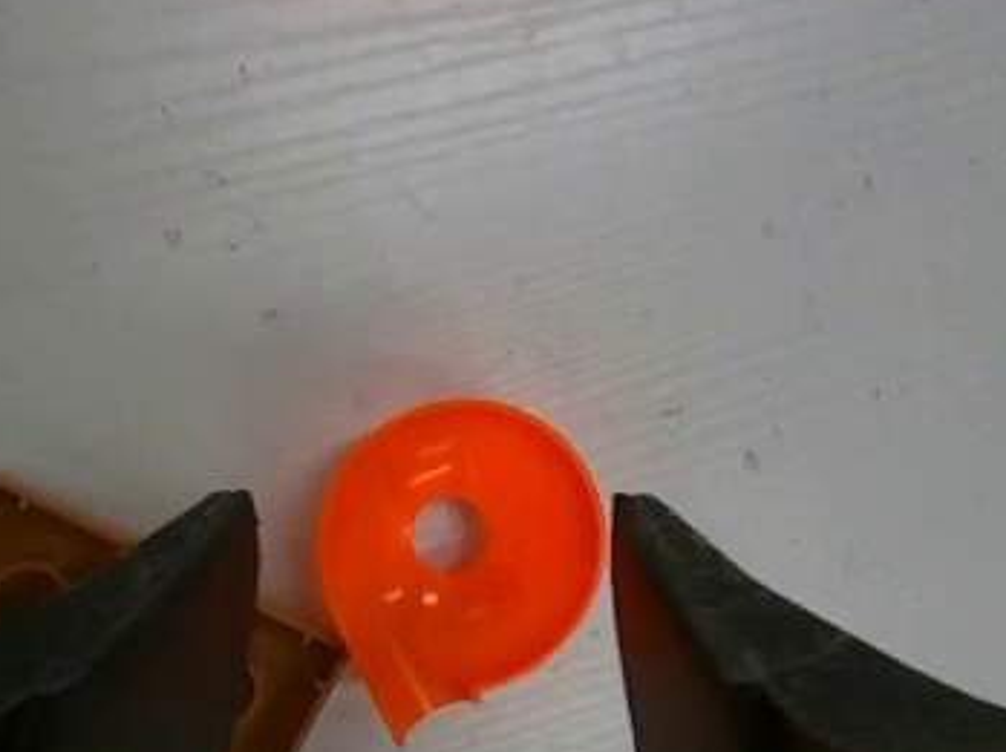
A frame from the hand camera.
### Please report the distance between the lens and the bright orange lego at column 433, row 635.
0.188 meters.

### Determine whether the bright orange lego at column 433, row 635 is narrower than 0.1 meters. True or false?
True.

